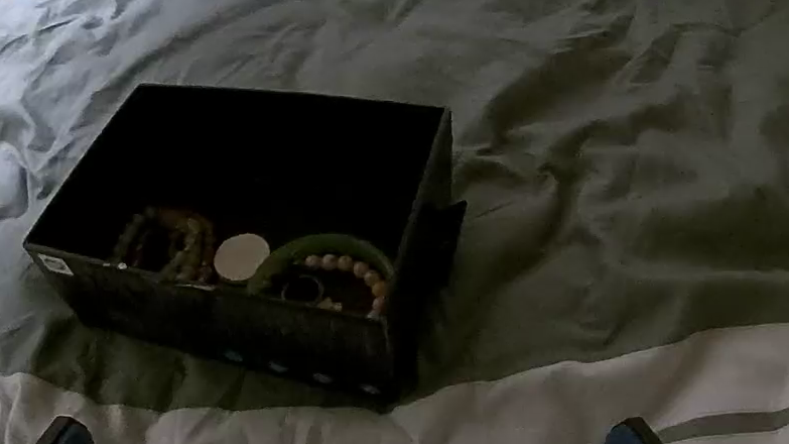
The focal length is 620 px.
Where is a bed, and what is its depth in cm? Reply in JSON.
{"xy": [654, 87], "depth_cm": 33.2}
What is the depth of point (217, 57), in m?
0.433
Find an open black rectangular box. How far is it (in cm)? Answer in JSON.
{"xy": [422, 199], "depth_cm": 23.8}
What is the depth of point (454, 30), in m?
0.392
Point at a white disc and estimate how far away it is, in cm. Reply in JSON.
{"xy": [242, 256], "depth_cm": 31.0}
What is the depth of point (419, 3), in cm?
43.2
